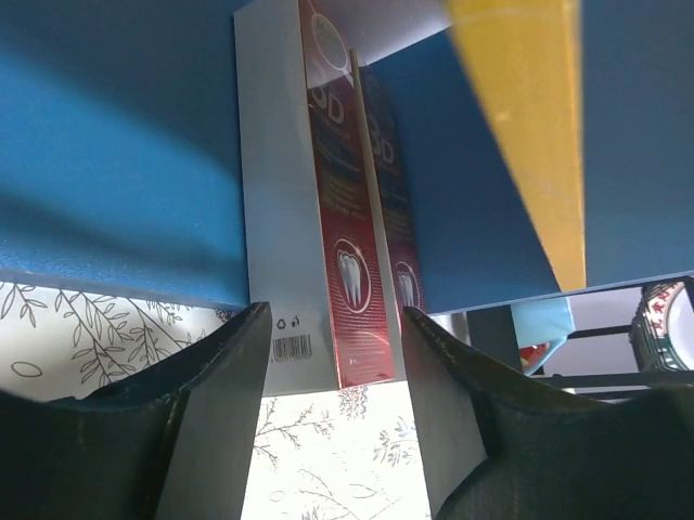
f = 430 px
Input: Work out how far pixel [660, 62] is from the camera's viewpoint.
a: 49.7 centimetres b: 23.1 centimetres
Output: b
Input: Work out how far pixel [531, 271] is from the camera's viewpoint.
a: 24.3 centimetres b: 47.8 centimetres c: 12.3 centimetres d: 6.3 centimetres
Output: a
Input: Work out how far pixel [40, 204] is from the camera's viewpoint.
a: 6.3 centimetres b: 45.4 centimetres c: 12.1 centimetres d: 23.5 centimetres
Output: c
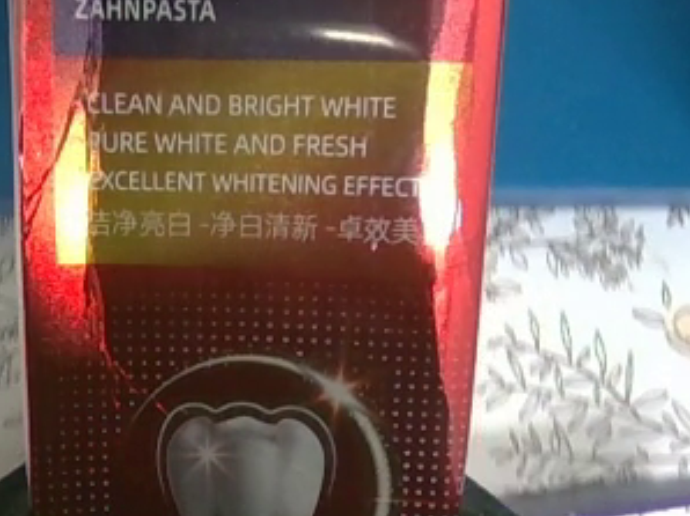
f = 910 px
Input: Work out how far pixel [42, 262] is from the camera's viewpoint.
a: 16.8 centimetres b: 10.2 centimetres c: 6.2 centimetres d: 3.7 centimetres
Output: b
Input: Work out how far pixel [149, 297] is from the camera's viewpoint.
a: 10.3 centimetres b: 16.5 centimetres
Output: a
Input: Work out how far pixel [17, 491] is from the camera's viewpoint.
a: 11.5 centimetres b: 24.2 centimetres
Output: a
